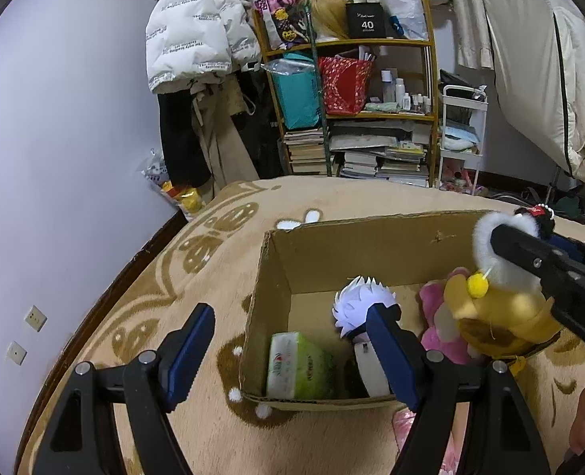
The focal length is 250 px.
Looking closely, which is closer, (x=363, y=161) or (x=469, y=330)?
(x=469, y=330)

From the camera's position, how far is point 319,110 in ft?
2.994

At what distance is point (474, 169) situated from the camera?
107.0cm

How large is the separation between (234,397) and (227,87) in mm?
1113

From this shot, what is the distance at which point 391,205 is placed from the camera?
417mm

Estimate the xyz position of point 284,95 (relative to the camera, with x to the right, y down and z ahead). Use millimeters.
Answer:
(-32, -578, 886)

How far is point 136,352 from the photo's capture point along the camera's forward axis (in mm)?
274

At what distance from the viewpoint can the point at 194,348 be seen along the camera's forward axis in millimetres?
79

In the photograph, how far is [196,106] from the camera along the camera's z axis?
2.828 feet

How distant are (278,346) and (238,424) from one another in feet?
0.400

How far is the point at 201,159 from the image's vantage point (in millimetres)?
1014

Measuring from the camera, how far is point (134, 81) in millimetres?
821

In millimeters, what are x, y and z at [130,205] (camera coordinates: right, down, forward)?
(-769, -154, 980)

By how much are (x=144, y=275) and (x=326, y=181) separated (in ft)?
1.385

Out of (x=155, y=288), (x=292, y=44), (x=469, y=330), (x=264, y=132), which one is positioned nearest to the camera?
(x=469, y=330)

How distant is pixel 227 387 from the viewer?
0.223 metres

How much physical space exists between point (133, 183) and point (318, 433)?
3.925 ft

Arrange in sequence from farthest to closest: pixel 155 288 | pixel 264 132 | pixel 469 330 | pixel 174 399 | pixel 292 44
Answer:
pixel 264 132 > pixel 292 44 > pixel 155 288 > pixel 469 330 > pixel 174 399

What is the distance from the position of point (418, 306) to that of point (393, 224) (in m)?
0.113

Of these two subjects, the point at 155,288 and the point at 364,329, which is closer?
the point at 364,329

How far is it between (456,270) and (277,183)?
432mm

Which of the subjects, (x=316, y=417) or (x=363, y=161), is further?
(x=363, y=161)

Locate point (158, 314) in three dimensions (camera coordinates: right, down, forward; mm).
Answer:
(-206, 118, 327)
